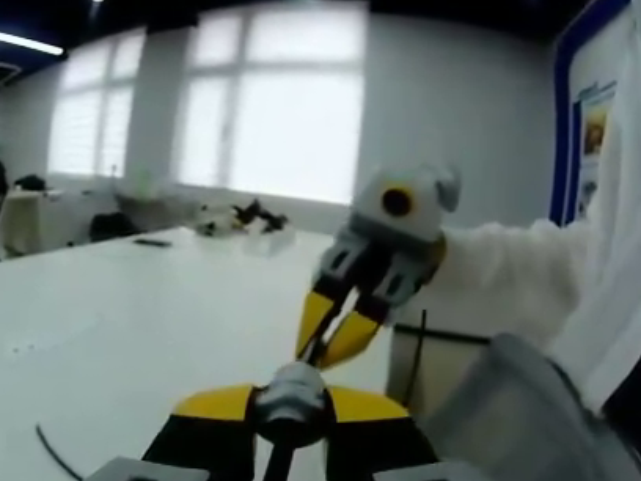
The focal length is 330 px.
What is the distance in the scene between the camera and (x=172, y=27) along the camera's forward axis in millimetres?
2383

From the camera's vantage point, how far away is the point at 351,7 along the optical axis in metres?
2.109

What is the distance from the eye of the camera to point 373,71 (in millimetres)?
2169

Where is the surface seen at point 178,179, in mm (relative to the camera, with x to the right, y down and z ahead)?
(-1188, -513, 2591)

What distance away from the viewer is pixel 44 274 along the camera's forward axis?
73.8 cm

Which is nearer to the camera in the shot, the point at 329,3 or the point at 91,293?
the point at 91,293

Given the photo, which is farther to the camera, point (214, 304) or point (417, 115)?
point (417, 115)

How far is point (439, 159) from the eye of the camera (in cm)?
217.9

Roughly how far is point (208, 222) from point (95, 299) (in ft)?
3.160

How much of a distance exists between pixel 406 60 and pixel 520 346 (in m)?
2.351

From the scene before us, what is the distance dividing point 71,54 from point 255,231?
3.385 m

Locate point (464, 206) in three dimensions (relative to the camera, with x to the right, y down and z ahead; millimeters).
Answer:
(1017, -234, 2191)

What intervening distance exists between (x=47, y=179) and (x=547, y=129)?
499.7cm

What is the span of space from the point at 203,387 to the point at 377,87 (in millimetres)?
2249

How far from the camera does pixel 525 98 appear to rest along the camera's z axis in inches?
76.98

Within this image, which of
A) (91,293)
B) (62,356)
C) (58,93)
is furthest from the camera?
(58,93)

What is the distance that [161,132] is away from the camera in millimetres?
2560

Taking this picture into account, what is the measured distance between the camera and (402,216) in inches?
10.22

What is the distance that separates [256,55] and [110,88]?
161.1 cm

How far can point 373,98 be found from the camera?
2.204 m

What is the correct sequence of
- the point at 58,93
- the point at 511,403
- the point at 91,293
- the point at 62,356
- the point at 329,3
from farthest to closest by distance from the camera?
the point at 58,93, the point at 329,3, the point at 91,293, the point at 62,356, the point at 511,403

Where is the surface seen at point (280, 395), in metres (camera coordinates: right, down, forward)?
(-0.012, 0.049, 0.097)

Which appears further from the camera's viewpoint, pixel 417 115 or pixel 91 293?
pixel 417 115
